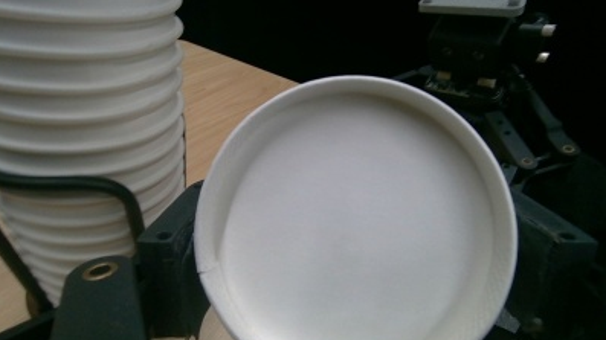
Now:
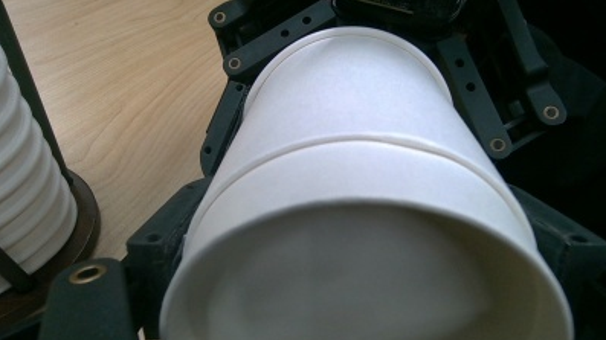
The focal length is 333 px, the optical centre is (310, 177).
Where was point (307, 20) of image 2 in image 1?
hidden
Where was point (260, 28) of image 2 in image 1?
hidden
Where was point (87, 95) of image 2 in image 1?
[195, 166]
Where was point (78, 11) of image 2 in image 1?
[190, 99]
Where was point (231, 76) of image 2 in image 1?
hidden
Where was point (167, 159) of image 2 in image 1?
hidden
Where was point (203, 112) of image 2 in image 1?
hidden
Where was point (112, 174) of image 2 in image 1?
hidden
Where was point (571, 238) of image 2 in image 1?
on the gripper
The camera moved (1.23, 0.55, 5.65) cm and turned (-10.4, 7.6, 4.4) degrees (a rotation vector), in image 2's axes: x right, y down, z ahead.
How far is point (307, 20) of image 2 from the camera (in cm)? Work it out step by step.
Match in image 1: hidden, so can't triangulate
Depth by eye ~ 12.8 cm
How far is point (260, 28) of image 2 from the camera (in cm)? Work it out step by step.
Match in image 1: hidden, so can't triangulate
Depth by eye ~ 13.5 cm
